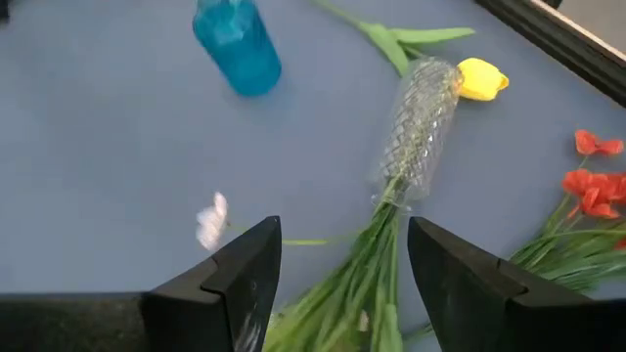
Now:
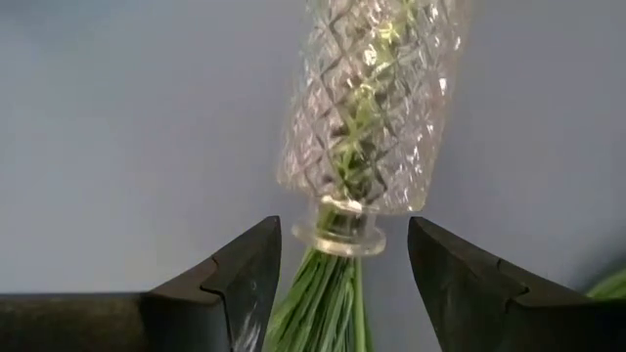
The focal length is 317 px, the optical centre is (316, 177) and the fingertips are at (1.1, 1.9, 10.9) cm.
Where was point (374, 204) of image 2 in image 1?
[406, 193]
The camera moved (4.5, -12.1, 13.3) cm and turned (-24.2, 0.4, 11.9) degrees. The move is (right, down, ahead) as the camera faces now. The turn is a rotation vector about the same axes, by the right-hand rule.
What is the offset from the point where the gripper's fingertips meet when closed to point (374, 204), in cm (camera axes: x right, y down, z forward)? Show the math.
Match in image 1: (406, 193)
Lens distortion: small
Corrected for the turn = (406, 193) rotated by (24.2, -0.4, -11.9) degrees = (398, 33)
Shift in y = 33 − 204 = -171 px
Pixels from centre = 33 − 177 = -144 px
Depth = (focal length × move down − pixels from centre × move ahead) / shift = (317 × (-12.1) − (-144) × 13.3) / (-171) = (-3835.7 − (-1915.2)) / (-171) = -1920.5 / (-171) = 11.2 cm
Right of the camera = (x − centre x) × depth / focal length = (374 − 316) × 11.2 / 317 = 2.0 cm
Down from the camera = (y − centre y) × depth / focal length = (204 − 177) × 11.2 / 317 = 1.0 cm
Offset = (right, down, depth) − fingertips = (2.0, 1.0, 11.2) − (1.1, 1.9, 10.9) = (0.9, -0.9, 0.3) cm
Between the fingers? maybe
